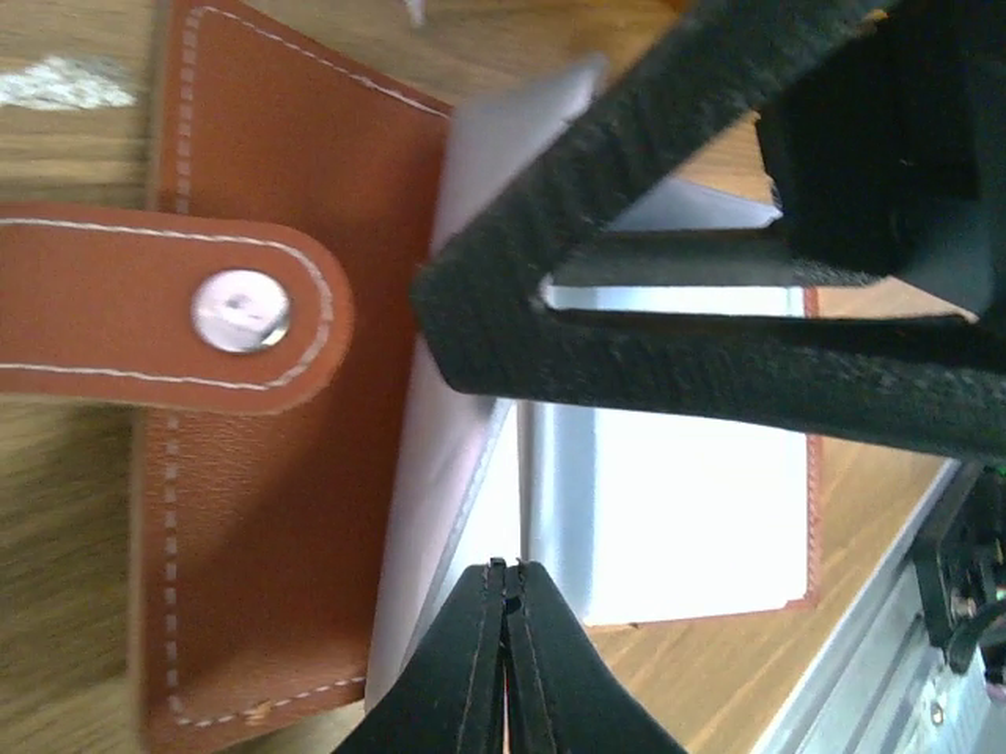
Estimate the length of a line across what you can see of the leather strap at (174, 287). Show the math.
Real size: about 2.1 cm
Edge pixels: (164, 405), (180, 217)
Size in pixels = sqrt((180 - 164)^2 + (405 - 217)^2) = 189 px
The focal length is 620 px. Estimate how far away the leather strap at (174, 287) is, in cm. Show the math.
Distance = focal length * real size / size in pixels = 620 * 2.1 / 189 = 6.9 cm
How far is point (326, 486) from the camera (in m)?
0.10
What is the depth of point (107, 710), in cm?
7.9
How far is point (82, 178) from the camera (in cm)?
8.2
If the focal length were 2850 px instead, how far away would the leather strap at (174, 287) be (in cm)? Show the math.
Distance = focal length * real size / size in pixels = 2850 * 2.1 / 189 = 31.7 cm
